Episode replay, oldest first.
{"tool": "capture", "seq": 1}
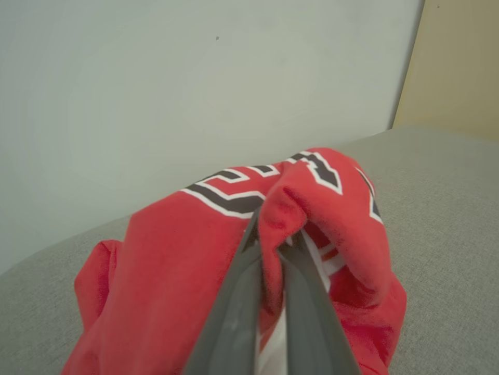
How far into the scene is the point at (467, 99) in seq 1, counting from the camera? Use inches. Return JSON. {"answer_in": 26.2}
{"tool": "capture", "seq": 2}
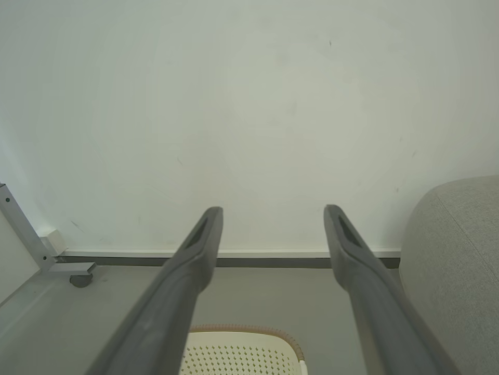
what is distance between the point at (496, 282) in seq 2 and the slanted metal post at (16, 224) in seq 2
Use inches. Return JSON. {"answer_in": 42.8}
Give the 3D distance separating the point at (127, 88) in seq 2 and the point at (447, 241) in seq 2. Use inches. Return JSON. {"answer_in": 28.5}
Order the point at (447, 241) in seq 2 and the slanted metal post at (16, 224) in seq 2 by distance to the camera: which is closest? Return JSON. {"answer": "point at (447, 241) in seq 2"}
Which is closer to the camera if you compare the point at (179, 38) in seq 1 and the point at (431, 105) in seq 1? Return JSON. {"answer": "point at (179, 38) in seq 1"}
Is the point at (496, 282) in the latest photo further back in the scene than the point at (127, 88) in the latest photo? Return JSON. {"answer": false}
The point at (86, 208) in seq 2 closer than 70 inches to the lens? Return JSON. {"answer": true}
